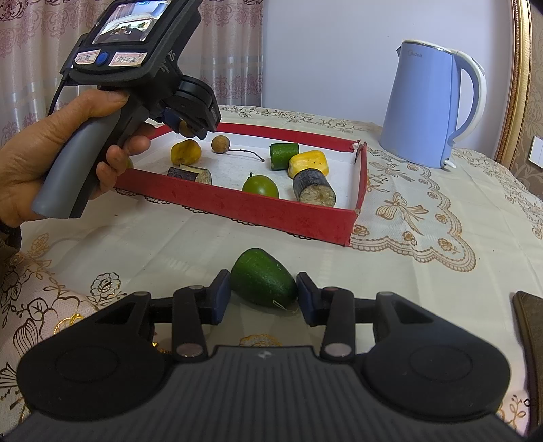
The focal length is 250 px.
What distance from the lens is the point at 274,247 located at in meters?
0.20

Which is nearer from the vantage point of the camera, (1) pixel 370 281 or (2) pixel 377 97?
(1) pixel 370 281

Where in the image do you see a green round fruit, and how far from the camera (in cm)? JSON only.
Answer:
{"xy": [261, 186], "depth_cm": 22.2}

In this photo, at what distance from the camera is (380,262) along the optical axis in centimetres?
19.1

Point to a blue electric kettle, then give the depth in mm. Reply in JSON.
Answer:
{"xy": [429, 105], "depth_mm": 342}

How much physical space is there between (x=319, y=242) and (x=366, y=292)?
6.2cm

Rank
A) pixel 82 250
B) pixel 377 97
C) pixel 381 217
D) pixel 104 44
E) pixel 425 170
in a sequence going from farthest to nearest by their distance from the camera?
1. pixel 377 97
2. pixel 425 170
3. pixel 381 217
4. pixel 82 250
5. pixel 104 44

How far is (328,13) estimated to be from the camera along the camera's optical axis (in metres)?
0.89

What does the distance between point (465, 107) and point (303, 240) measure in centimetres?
111.3

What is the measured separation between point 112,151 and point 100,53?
0.07 m

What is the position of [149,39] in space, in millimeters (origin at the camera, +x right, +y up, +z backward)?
(-69, 106, -115)

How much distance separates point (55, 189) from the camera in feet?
0.39

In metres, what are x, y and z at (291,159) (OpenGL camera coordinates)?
(0.032, 0.067, -0.296)

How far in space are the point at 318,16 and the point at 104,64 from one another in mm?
1250

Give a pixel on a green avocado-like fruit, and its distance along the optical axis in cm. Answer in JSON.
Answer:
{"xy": [263, 277], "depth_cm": 12.9}

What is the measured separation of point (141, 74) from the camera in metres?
0.12

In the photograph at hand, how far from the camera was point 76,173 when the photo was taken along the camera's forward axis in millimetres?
130

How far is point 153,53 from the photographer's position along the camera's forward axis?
117mm

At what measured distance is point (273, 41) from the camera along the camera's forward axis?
114.5 centimetres
